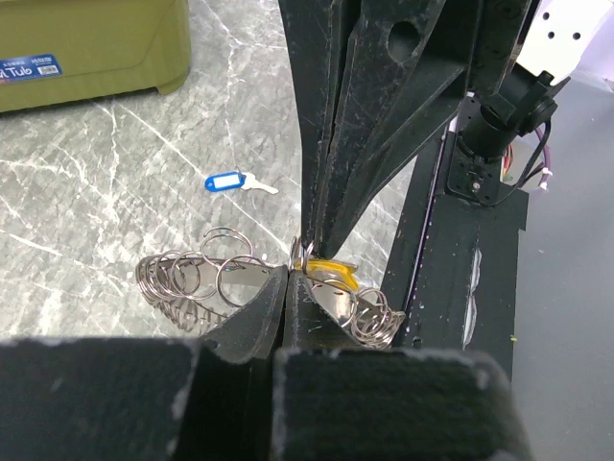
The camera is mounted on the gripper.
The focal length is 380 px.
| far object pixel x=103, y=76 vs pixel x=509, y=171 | pixel x=509, y=171 |
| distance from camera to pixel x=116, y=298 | 38 cm |
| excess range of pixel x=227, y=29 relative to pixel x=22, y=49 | 22 cm |
